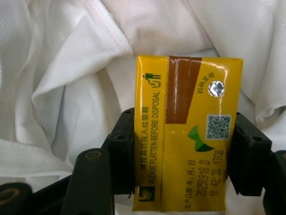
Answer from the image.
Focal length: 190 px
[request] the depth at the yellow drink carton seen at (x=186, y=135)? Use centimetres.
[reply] About 6.4 centimetres.
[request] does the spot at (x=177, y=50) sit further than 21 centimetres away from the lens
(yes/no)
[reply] No.
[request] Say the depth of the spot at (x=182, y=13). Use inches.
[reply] About 6.1 inches.
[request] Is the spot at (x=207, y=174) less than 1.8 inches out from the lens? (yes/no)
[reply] No.
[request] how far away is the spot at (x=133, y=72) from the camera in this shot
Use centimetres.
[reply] About 17.7 centimetres.
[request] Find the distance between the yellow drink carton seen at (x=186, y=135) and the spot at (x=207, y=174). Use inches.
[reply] About 0.7 inches.
